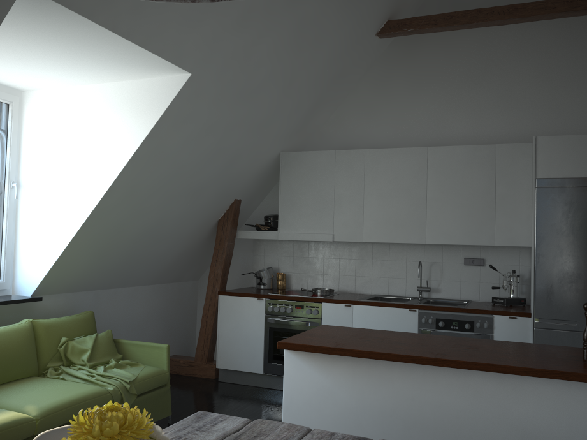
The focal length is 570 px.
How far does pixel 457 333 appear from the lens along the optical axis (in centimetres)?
479

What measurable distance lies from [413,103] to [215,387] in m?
3.47

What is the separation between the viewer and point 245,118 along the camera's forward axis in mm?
4877

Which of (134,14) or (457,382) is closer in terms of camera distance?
(457,382)

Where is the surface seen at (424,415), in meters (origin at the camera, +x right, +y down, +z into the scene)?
(0.62, 0.93, 2.69)

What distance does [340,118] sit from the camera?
241 inches

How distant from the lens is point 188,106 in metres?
4.16

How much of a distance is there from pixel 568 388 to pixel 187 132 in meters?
3.13

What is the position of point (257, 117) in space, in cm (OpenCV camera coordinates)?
(-32, -91, 502)

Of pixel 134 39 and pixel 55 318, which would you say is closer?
pixel 134 39

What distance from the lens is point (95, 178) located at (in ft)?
13.8

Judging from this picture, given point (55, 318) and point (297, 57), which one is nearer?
point (55, 318)

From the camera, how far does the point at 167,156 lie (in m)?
4.42

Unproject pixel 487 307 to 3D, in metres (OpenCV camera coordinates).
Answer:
(1.69, 0.76, 4.94)

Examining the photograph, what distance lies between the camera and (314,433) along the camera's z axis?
194 cm

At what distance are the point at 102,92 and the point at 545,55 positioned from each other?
4.02 meters

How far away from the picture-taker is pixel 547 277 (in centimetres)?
457

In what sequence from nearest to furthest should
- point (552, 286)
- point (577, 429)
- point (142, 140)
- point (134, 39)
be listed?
point (577, 429)
point (134, 39)
point (142, 140)
point (552, 286)

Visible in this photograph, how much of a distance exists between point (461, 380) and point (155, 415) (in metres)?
2.53

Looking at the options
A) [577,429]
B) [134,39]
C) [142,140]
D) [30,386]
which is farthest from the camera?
[142,140]

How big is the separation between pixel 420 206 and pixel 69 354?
326 cm

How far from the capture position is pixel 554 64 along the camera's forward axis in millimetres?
5342

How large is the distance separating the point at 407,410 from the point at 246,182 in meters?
3.48
